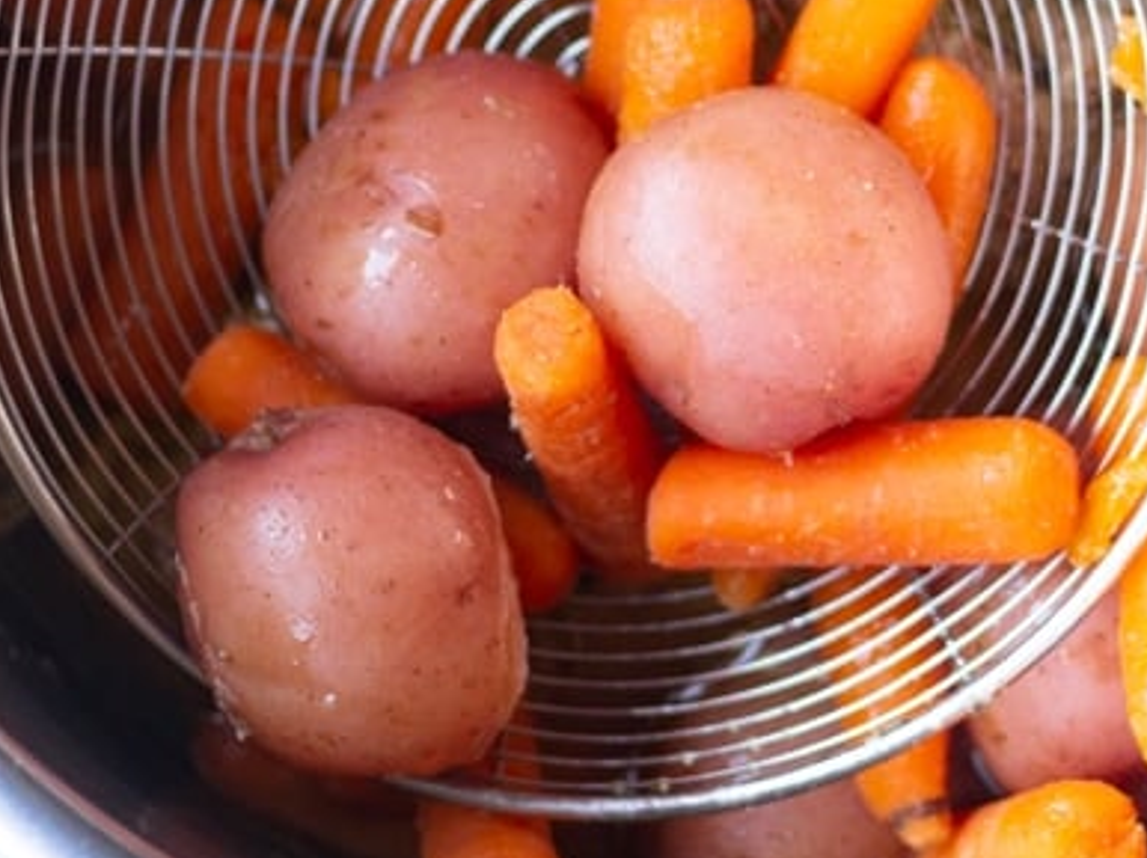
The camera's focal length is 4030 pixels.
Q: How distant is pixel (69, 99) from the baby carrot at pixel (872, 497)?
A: around 4.5 inches
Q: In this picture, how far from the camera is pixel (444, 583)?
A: around 18.0 inches
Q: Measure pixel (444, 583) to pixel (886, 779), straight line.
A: around 2.6 inches
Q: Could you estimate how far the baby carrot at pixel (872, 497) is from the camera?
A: around 18.9 inches
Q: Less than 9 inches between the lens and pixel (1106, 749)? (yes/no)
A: no
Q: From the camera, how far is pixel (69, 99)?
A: around 19.9 inches
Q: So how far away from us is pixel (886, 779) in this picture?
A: around 19.2 inches
